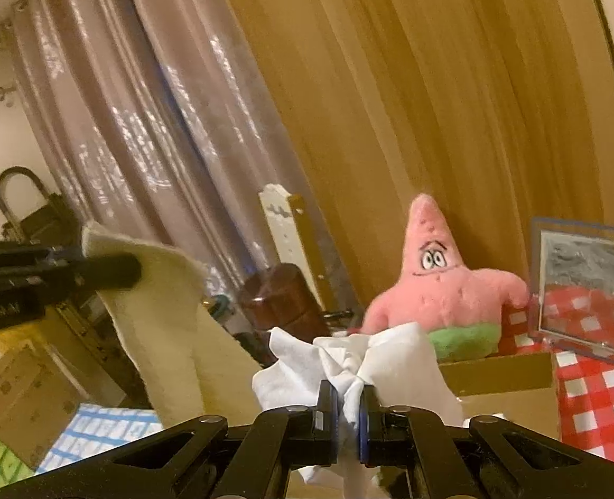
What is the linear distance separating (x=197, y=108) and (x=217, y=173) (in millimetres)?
301

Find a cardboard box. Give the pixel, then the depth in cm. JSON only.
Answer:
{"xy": [499, 380], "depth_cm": 43.4}

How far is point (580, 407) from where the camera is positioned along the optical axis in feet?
1.18

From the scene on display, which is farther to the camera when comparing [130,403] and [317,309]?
[130,403]

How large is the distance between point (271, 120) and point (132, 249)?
4.539 ft

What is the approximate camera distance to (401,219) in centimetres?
60.6

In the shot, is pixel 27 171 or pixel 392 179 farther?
pixel 27 171

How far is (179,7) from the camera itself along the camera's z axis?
54.40 inches

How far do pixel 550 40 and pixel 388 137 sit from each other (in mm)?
280

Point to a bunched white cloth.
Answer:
(389,353)

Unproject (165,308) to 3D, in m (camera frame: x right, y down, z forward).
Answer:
(-0.085, 0.033, 0.224)

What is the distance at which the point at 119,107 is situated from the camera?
64.93 inches

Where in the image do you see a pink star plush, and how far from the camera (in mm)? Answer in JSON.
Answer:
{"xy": [439, 290], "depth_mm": 492}

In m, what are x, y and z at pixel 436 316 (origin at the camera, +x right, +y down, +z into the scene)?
(0.165, 0.085, 0.482)

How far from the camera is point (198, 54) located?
1463 millimetres

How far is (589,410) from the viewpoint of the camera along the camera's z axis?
0.35 m

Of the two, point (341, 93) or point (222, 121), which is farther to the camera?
point (222, 121)

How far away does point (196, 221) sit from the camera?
5.894 feet

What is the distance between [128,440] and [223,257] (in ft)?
3.06

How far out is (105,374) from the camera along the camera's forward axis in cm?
198.0
